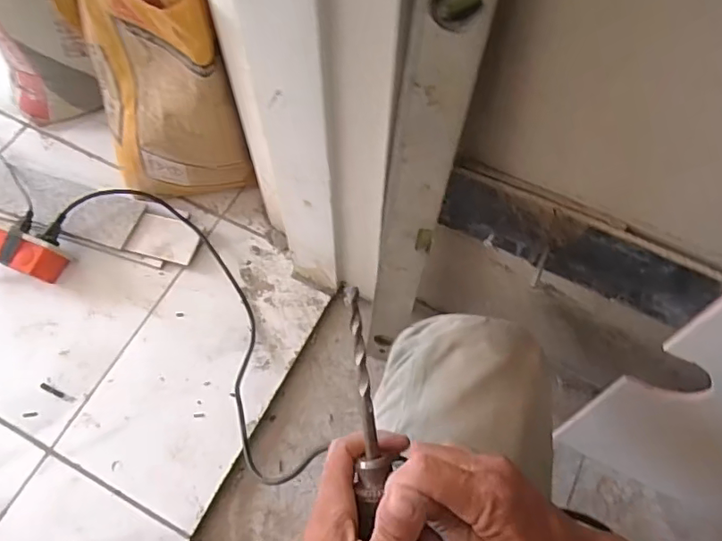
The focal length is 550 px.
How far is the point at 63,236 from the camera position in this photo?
0.82 m

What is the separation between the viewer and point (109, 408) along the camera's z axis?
29.10 inches

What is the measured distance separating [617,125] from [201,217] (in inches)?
25.55

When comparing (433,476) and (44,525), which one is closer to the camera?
(433,476)

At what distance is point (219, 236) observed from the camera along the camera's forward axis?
2.797 ft

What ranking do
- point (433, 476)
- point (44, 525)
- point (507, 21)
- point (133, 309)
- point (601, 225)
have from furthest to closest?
point (133, 309) → point (44, 525) → point (601, 225) → point (507, 21) → point (433, 476)

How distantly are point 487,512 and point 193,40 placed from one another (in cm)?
48.7

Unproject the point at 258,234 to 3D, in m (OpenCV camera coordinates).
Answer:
(-0.160, -0.057, 0.856)

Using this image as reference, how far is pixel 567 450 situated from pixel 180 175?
65.9cm

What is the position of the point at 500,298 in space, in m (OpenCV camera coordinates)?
(0.177, 0.036, 0.694)

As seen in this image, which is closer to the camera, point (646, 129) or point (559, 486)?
point (646, 129)

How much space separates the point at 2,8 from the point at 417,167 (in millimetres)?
656

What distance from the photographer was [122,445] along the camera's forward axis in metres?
0.71

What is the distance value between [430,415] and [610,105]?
0.893 ft

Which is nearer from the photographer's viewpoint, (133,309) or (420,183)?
(420,183)

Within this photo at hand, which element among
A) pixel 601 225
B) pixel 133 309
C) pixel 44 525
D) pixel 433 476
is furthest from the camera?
pixel 133 309

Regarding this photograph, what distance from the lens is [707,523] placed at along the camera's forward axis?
0.68 metres

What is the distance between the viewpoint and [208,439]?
2.354 feet

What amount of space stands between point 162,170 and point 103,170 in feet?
0.57

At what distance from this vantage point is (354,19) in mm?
379

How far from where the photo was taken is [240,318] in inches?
31.12

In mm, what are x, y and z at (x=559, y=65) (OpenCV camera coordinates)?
(135, -139, 371)

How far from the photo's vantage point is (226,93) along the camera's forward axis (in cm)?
60.9
